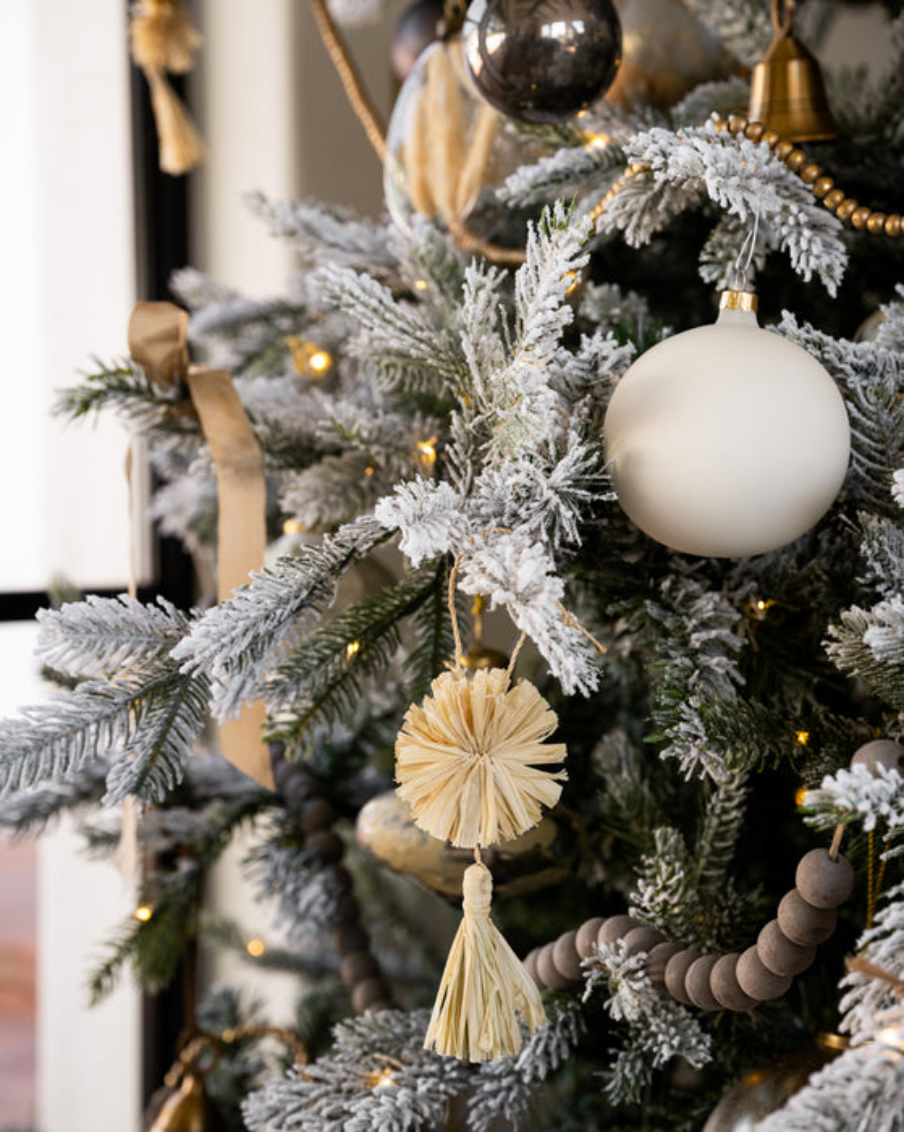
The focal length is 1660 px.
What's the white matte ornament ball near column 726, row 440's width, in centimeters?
7.9
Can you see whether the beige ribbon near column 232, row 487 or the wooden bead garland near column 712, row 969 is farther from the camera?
beige ribbon
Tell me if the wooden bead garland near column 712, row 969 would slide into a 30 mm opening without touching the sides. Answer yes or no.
yes
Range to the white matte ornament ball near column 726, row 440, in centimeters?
52.5
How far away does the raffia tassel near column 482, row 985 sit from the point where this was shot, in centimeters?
53.7
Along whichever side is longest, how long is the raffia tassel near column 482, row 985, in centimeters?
6.4
